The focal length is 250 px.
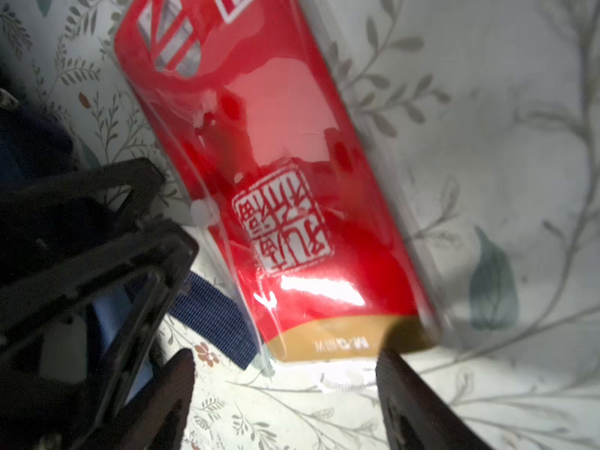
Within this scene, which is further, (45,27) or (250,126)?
(45,27)

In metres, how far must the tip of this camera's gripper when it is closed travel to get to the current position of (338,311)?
0.027

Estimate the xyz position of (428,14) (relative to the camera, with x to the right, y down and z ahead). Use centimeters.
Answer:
(3.5, -5.4, 7.0)

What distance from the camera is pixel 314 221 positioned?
93 millimetres

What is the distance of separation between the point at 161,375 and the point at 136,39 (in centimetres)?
12.1

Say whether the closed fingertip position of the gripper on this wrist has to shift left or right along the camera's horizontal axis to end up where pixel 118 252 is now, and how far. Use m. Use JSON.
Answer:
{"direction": "left", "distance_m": 0.047}

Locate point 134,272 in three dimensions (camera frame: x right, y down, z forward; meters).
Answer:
(-0.052, 0.014, 0.077)

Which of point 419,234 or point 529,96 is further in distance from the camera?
point 419,234

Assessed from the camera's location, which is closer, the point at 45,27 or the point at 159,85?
the point at 159,85

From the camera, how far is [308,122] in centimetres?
8.6

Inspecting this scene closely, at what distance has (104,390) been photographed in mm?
80

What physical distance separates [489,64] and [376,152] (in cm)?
3.5

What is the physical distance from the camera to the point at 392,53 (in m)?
0.076

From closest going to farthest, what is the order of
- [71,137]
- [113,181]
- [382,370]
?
[382,370], [113,181], [71,137]

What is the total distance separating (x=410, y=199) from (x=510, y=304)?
44 mm

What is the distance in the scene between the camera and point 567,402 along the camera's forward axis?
0.088 m

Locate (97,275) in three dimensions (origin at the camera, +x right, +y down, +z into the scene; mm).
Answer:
(-58, 13, 70)

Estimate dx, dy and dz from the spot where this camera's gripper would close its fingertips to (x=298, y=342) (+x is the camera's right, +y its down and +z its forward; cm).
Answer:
(0.5, 0.2, 2.1)

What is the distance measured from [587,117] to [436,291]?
59 mm

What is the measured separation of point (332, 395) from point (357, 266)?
0.076 meters

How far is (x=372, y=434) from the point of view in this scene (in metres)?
0.128

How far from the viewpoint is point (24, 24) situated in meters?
0.137

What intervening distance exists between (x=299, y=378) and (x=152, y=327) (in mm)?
83

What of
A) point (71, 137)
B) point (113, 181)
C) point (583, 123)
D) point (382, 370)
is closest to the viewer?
point (583, 123)

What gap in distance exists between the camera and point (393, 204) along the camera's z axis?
0.089 meters

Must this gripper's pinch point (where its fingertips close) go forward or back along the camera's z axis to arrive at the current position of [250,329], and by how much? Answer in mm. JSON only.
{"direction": "forward", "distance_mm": 41}

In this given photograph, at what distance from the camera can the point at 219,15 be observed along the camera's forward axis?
0.271 ft
